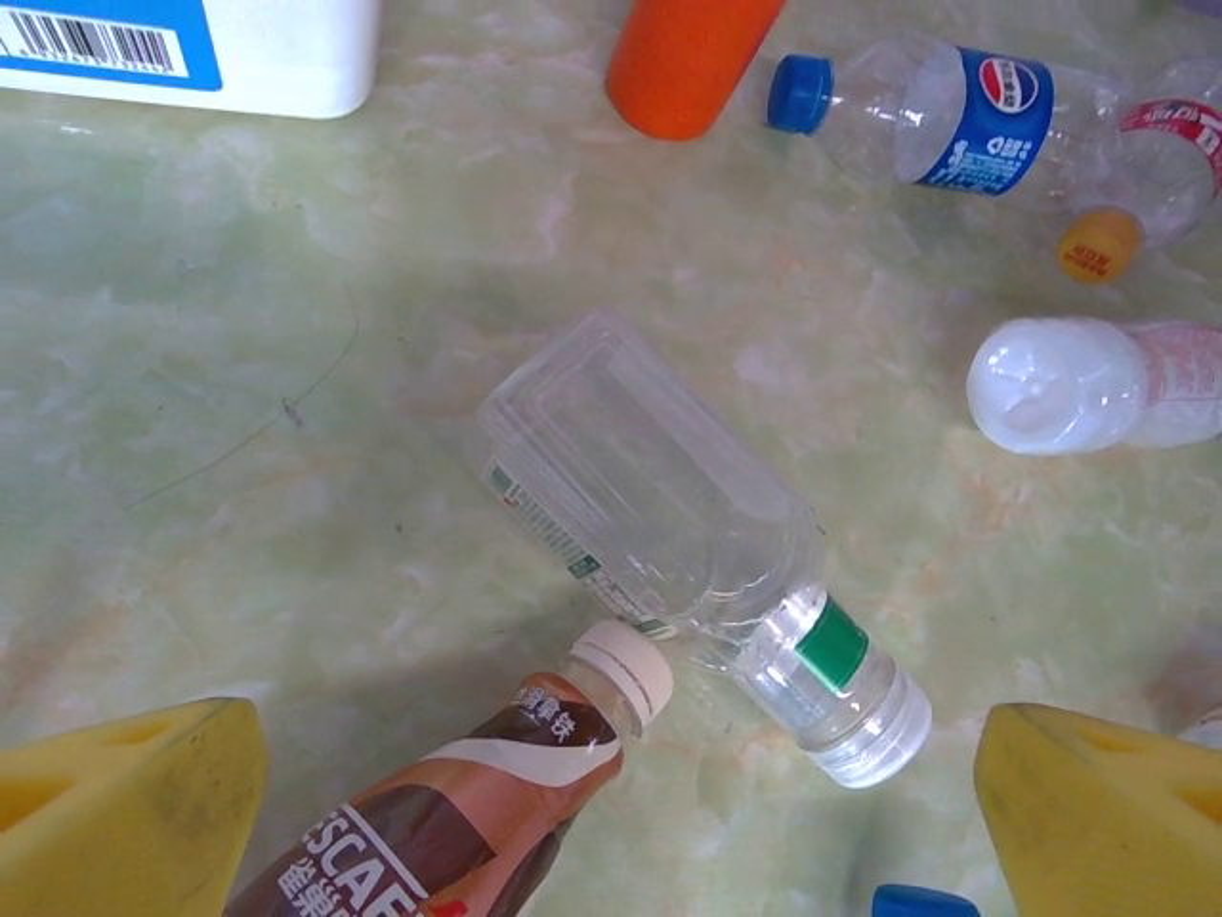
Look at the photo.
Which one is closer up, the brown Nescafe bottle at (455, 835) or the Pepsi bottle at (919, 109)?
brown Nescafe bottle
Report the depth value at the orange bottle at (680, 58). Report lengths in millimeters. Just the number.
283
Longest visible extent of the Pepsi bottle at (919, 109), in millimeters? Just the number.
145
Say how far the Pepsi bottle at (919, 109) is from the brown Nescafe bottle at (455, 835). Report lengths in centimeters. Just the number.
32.3
